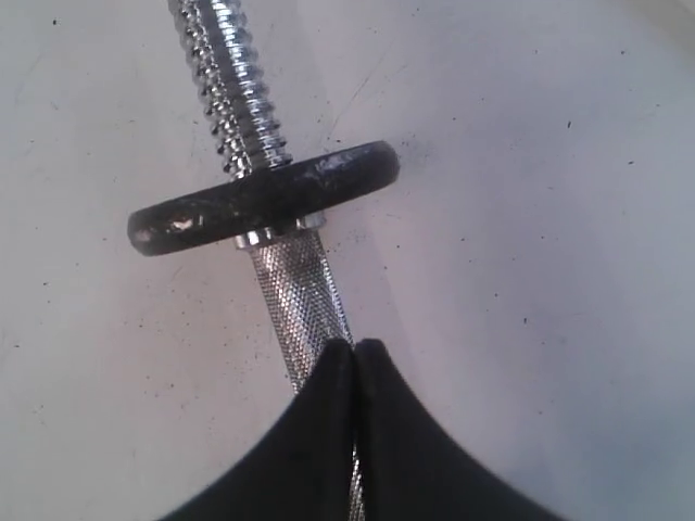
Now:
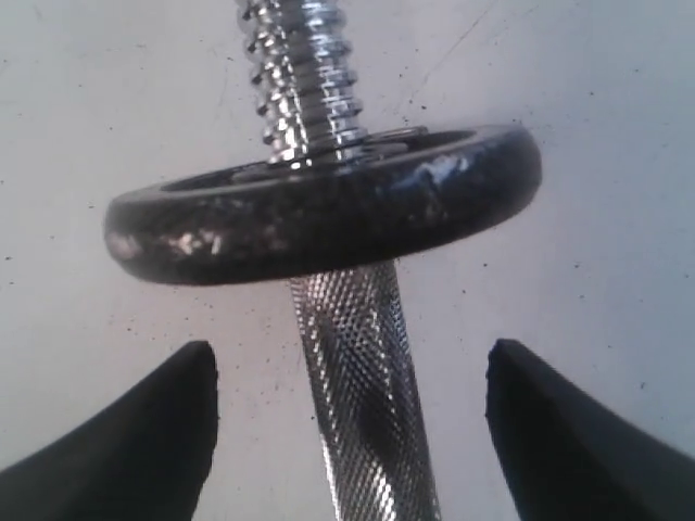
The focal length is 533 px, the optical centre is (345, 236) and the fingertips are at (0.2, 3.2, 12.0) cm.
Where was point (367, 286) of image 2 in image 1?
[301, 251]
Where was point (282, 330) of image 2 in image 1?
[255, 312]
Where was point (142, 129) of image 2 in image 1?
[137, 177]
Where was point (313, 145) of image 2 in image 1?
[255, 167]
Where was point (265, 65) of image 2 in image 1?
[219, 121]
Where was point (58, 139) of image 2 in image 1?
[75, 191]
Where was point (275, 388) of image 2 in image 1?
[255, 357]
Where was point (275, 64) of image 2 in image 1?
[225, 120]
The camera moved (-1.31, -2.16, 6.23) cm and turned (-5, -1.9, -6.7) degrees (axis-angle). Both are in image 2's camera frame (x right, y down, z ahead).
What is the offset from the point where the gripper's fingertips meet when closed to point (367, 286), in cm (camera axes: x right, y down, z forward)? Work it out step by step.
Same point in image 1: (301, 251)
Lens distortion: small
Corrected for the turn = (301, 251) rotated by (5, 1.9, 6.7) degrees = (320, 200)
Shift in y = 200 - 286 = -86 px
Pixels from centre = 200 - 236 = -36 px
Depth = (focal length * move down - pixels from centre * move ahead) / shift = (533 * (-2.16) - (-36) * 6.23) / (-86) = (-1151.28 - (-224.28)) / (-86) = -927 / (-86) = 10.8 cm
Right of the camera = (x - centre x) * depth / focal length = (367 - 345) * 10.8 / 533 = 0.4 cm
Down from the camera = (y - centre y) * depth / focal length = (286 - 236) * 10.8 / 533 = 1.0 cm
From the fingertips = (right, down, depth) - fingertips = (0.4, 1.0, 10.8) - (0.2, 3.2, 12.0) = (0.2, -2.2, -1.2) cm
Would the fingertips close on that exact spot? no
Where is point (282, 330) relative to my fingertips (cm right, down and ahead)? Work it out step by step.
Same point in image 1: (255, 312)
Lens distortion: small
Corrected for the turn = (255, 312) rotated by (5, 1.9, 6.7) degrees = (268, 255)
Shift in y = 255 - 330 = -75 px
Pixels from centre = 255 - 236 = 19 px
Depth = (focal length * move down - pixels from centre * move ahead) / shift = (533 * (-2.16) - 19 * 6.23) / (-75) = (-1151.28 - 118.37) / (-75) = -1269.65 / (-75) = 16.9 cm
Right of the camera = (x - centre x) * depth / focal length = (282 - 345) * 16.9 / 533 = -2.0 cm
Down from the camera = (y - centre y) * depth / focal length = (330 - 236) * 16.9 / 533 = 3.0 cm
From the fingertips = (right, down, depth) - fingertips = (-2.0, 3.0, 16.9) - (0.2, 3.2, 12.0) = (-2.2, -0.2, 4.9) cm
Would the fingertips close on that exact spot? no
